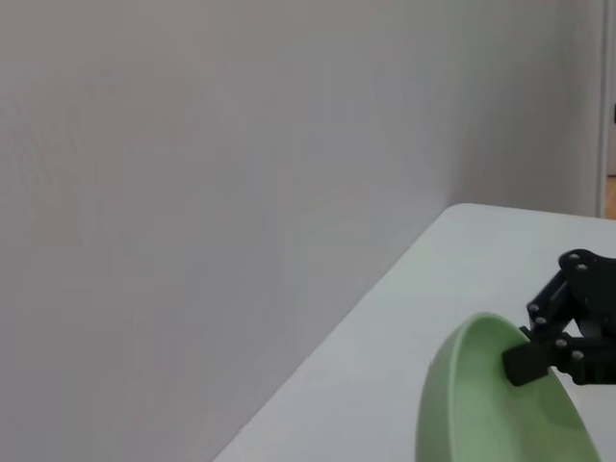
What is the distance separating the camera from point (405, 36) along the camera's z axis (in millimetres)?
730

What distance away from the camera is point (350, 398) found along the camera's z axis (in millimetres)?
618

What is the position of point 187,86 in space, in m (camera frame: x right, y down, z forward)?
(-0.094, -0.122, 0.486)

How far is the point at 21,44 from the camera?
38.1cm

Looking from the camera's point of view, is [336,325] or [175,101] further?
[336,325]

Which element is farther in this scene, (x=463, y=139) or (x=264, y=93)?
(x=463, y=139)

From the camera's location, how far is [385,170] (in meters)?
0.747

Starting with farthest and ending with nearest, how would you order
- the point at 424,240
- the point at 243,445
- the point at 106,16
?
the point at 424,240 → the point at 243,445 → the point at 106,16

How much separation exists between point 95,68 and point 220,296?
9.18 inches

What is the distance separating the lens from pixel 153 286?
0.492 m

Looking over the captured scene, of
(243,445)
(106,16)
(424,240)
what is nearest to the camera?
(106,16)

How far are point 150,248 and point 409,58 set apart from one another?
0.438 m

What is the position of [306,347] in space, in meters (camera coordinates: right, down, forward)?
(0.006, 0.133, 0.678)

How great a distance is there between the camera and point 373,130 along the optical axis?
712mm

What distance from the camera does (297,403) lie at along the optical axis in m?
0.626

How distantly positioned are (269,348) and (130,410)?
0.562 feet

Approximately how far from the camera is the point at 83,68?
1.362ft

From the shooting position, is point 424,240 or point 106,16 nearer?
point 106,16

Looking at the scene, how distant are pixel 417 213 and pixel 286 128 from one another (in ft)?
1.020

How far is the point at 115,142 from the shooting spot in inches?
17.46

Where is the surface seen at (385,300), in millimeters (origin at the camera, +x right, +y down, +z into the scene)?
(107, 86, 751)

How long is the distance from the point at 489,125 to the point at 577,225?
9.86 inches

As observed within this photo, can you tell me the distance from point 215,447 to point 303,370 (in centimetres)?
13.6
